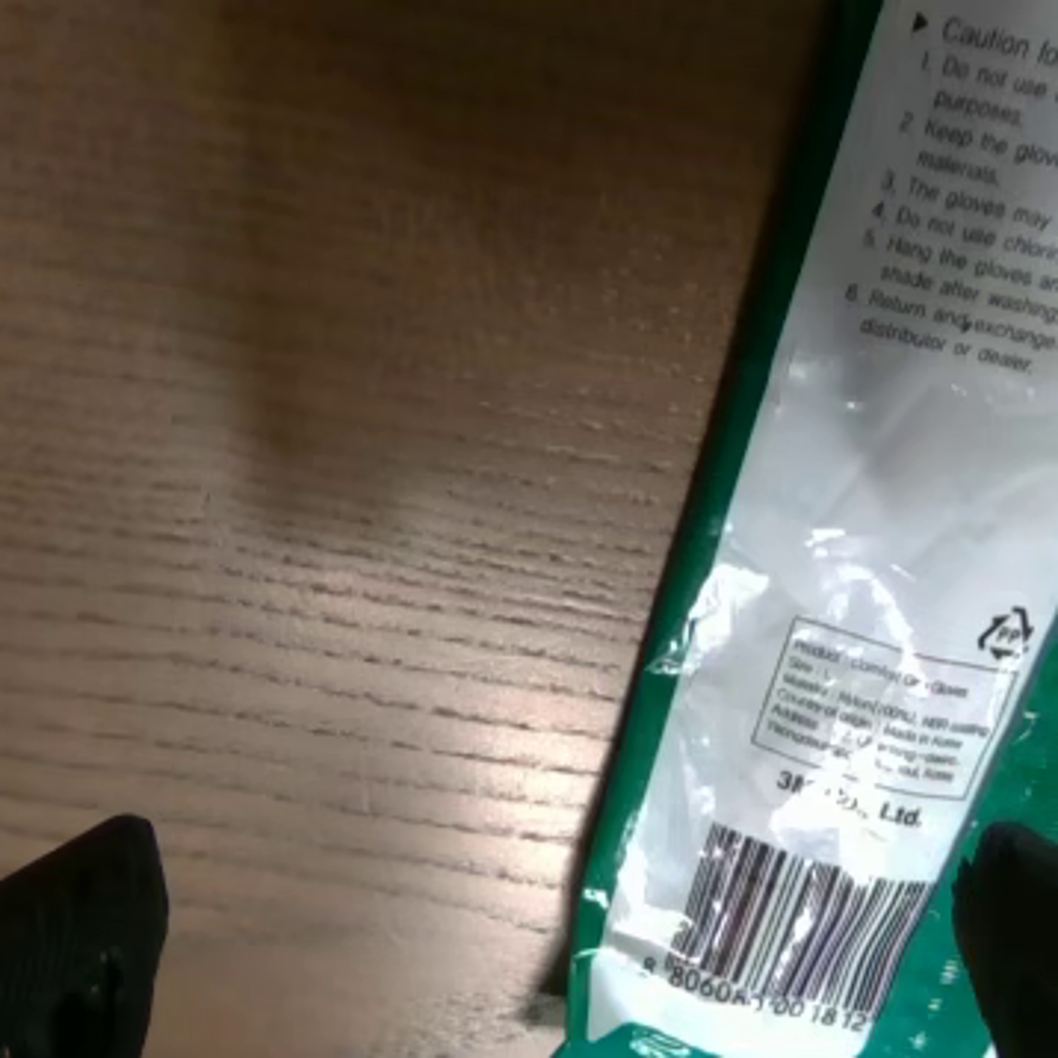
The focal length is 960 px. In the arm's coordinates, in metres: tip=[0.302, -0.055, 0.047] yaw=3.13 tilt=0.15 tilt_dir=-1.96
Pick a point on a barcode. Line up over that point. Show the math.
Barcode: pixel (796, 932)
Going straight down, the gripper lands at: (531, 645)
Gap right in the image ≈ 0.042 m
Gap up in the image ≈ -0.046 m
Image right, in the arm's axes = (cos(yaw), sin(yaw)) = (cos(3.13), sin(3.13)) = (-1.000, 0.012)
Image up, in the arm's axes = (-sin(yaw), cos(yaw)) = (-0.012, -1.000)
Move = gap right × image right + gap up × image up = 0.042 × (-1.000, 0.012) + (-0.046) × (-0.012, -1.000) = (-0.041, 0.047) m
Target = tip + move = (0.302, -0.055) + (-0.041, 0.047) = (0.261, -0.008) m
Length of the move = √((-0.041)² + 0.047²) = 0.062 m
Lined up already (within 0.02 m)? 0.062 ≥ 0.02, so no
